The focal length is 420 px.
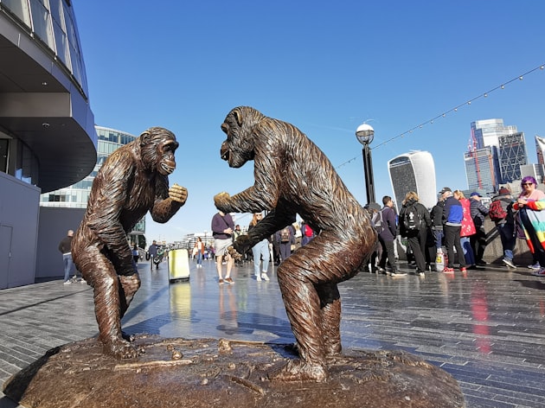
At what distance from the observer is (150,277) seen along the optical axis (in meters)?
15.8

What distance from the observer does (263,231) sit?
10.1 ft

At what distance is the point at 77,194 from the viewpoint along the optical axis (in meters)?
60.0

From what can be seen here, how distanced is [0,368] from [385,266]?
9359 mm

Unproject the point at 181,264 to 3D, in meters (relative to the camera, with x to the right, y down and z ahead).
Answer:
(-2.71, 1.76, 12.48)

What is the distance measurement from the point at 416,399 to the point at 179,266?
35.3 ft

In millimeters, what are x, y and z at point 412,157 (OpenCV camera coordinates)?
(13185, -4481, 39202)

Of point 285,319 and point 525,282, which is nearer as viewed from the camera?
point 285,319

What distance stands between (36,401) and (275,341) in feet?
6.79

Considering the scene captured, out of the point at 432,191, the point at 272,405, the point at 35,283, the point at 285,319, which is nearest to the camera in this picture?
the point at 272,405

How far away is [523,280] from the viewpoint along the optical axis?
26.1 ft

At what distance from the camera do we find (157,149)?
3.52m

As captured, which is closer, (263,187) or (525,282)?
(263,187)

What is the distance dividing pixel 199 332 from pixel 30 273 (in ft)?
41.2

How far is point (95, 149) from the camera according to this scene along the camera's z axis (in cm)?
1883

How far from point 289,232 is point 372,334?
28.0 ft

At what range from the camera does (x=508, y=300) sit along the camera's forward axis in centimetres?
594

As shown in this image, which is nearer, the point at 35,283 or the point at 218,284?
the point at 218,284

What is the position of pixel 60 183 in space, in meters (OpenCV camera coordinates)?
(-13.58, -1.36, 26.34)

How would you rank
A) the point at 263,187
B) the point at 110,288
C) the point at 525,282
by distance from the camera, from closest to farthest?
the point at 263,187 < the point at 110,288 < the point at 525,282

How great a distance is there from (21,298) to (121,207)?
26.6 ft

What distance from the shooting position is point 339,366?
2.71m

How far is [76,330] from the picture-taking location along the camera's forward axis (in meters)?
5.42
